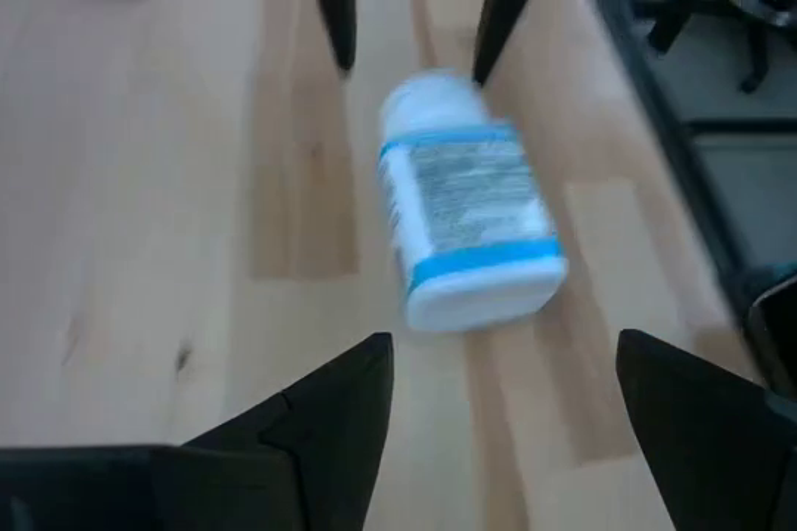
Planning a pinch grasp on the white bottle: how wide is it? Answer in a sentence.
I'd estimate 4.7cm.
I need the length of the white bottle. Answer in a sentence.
I'd say 9.0cm.
